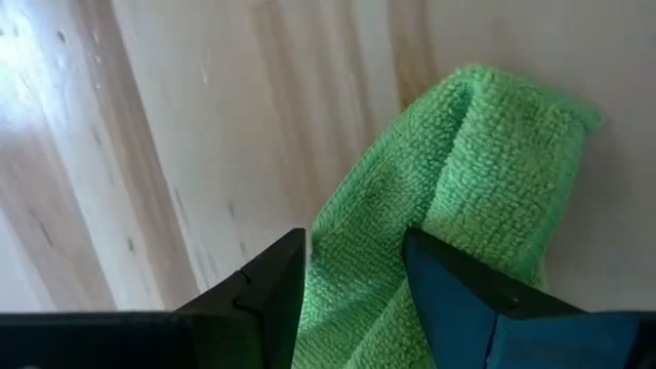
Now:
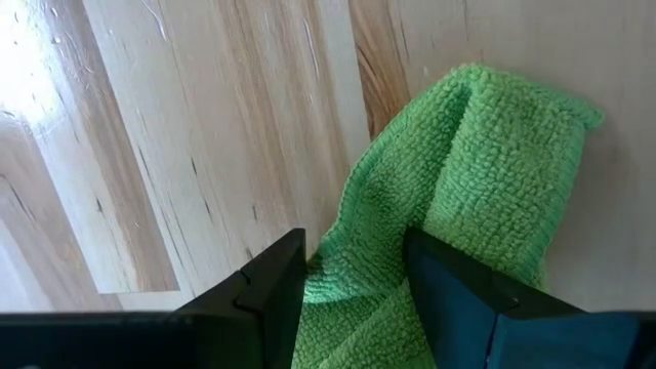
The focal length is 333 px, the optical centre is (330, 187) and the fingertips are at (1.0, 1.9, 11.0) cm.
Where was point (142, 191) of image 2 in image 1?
[165, 192]
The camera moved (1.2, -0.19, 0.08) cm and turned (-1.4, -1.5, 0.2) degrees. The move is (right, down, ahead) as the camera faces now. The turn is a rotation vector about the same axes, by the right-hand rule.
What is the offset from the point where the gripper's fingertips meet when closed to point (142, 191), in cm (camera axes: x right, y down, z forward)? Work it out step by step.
Match in image 1: (165, 192)
Lens distortion: small
Without the rotation = (165, 192) rotated by (1.4, 1.5, -0.2) degrees = (176, 184)
Parallax in x = 176 - 142 = 34 px
Pixels from centre = 176 - 330 = -154 px
Depth = (focal length × move right - pixels from centre × move ahead) / parallax = (333 × 1.2 - (-154) × 0.08) / 34 = (399.6 - (-12.32)) / 34 = 411.92 / 34 = 12.1 cm
Right of the camera = (x - centre x) × depth / focal length = (142 - 330) × 12.1 / 333 = -6.8 cm
Down from the camera = (y - centre y) × depth / focal length = (191 - 187) × 12.1 / 333 = 0.1 cm
From the fingertips = (right, down, depth) - fingertips = (-6.8, 0.1, 12.1) - (1.0, 1.9, 11.0) = (-7.8, -1.8, 1.1) cm
Between the fingers? no
